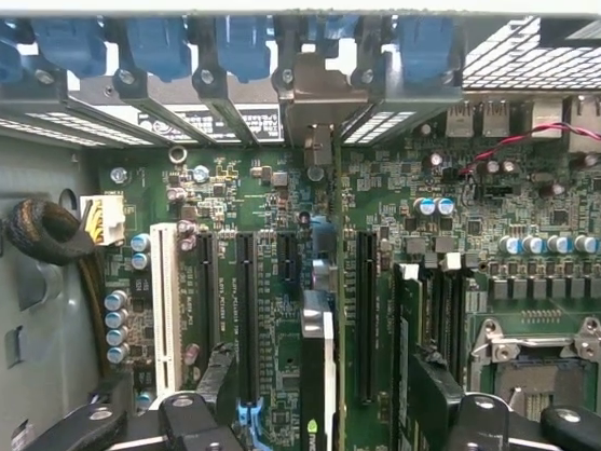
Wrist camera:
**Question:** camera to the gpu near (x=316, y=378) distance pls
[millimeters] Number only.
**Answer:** 149

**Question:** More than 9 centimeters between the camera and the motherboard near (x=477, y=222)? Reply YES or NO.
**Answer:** YES

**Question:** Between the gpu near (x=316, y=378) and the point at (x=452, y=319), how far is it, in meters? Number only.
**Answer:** 0.104

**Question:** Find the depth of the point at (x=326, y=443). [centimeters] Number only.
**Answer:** 15.0

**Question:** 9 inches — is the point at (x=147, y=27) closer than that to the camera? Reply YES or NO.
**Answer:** YES

